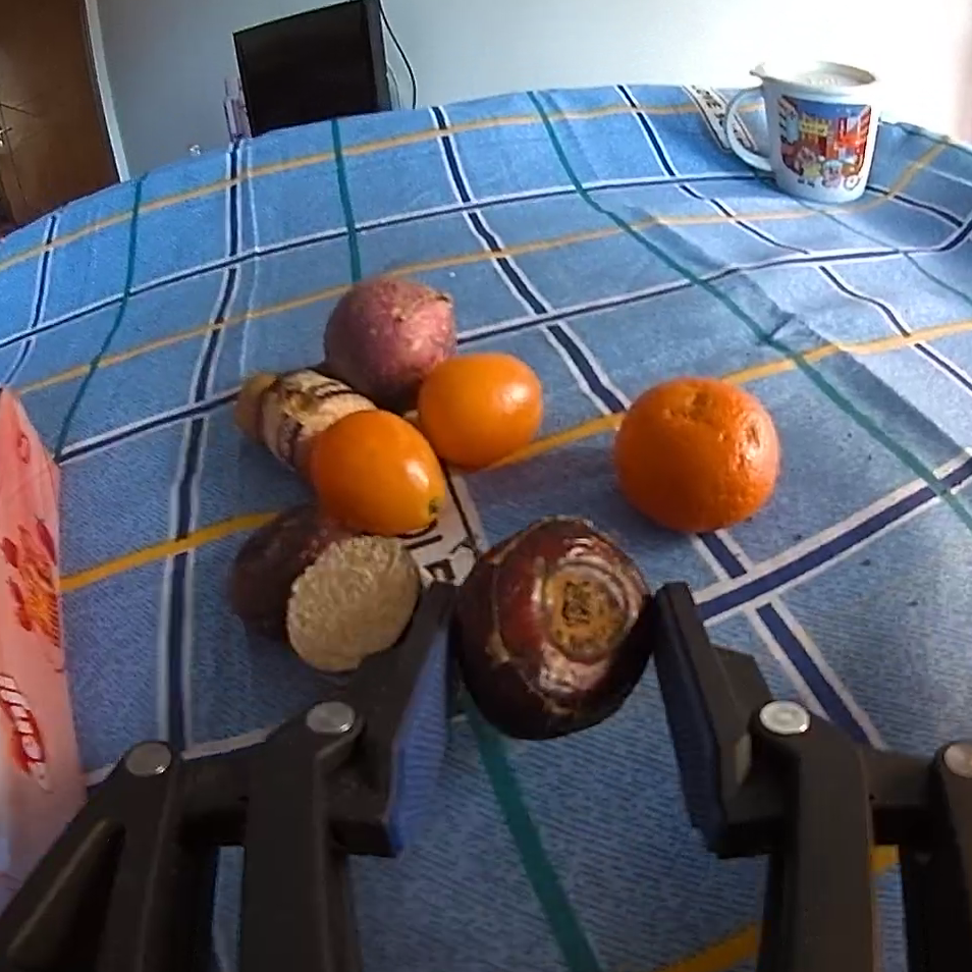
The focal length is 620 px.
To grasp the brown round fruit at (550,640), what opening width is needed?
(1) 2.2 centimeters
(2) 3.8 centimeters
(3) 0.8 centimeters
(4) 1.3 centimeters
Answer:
(2)
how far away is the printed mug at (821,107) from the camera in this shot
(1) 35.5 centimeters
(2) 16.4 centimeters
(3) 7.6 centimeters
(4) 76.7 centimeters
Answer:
(1)
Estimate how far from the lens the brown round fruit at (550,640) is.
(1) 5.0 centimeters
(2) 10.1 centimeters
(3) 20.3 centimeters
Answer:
(2)
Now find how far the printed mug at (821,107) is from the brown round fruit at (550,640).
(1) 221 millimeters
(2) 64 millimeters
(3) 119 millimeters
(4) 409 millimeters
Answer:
(4)
